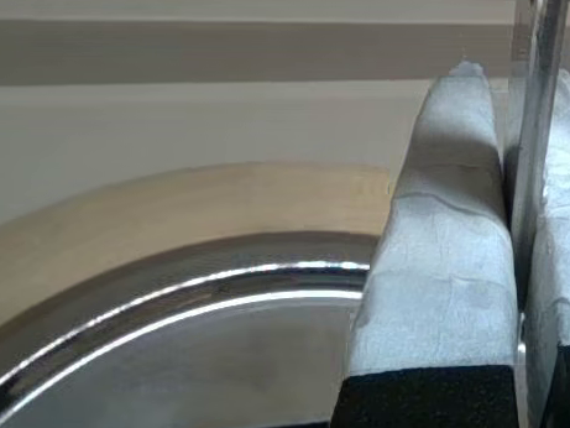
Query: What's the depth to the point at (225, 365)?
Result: Roughly 0.233m.
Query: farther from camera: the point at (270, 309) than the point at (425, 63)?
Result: No
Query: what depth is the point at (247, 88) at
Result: Around 0.304m.
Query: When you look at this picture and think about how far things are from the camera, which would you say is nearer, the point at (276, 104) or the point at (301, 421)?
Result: It's the point at (301, 421).
